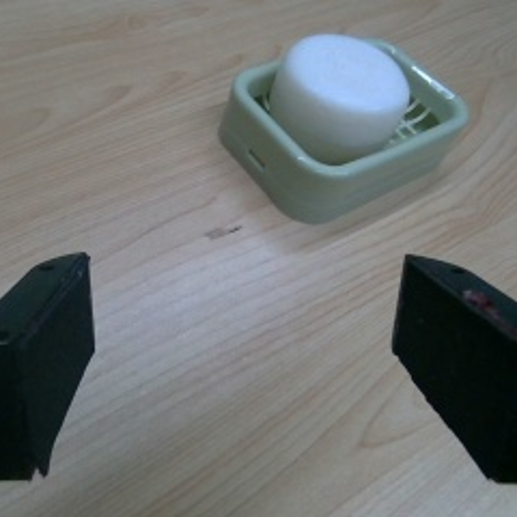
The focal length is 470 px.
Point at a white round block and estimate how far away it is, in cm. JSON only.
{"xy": [337, 95], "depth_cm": 21.2}
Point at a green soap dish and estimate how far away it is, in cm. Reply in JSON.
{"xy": [302, 184], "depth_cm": 21.9}
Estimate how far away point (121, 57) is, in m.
0.288
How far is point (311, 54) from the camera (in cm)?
22.5
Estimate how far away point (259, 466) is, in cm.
16.8
